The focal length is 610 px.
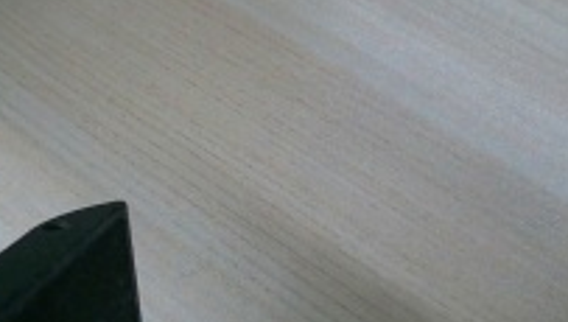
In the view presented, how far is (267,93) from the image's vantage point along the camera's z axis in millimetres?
147

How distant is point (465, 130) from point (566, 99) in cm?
2.3

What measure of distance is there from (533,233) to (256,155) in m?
0.064

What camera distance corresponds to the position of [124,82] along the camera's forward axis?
0.519 ft

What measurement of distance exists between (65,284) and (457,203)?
0.268 feet

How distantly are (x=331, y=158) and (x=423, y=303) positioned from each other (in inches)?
1.51

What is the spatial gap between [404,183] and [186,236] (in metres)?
0.051

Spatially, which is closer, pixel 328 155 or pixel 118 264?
pixel 118 264

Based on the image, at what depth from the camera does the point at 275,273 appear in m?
0.134

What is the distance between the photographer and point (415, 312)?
0.123m

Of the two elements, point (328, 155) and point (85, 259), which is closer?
point (85, 259)

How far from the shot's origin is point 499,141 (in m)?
0.129

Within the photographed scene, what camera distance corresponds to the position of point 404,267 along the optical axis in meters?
0.126

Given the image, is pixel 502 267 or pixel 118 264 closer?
pixel 118 264

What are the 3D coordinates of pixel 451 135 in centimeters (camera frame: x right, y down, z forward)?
(3.7, -0.6, 13.2)

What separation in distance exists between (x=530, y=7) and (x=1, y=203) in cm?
13.4

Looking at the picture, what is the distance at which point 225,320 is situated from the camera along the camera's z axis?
13.3 centimetres

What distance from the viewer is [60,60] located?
165 mm

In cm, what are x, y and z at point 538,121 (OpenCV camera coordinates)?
(5.6, -0.9, 12.8)

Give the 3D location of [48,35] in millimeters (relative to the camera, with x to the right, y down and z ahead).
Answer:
(-60, -32, 168)

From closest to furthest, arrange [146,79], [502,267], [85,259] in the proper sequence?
1. [85,259]
2. [502,267]
3. [146,79]

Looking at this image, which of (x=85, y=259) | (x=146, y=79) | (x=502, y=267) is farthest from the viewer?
(x=146, y=79)

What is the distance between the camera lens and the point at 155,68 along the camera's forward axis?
157 mm
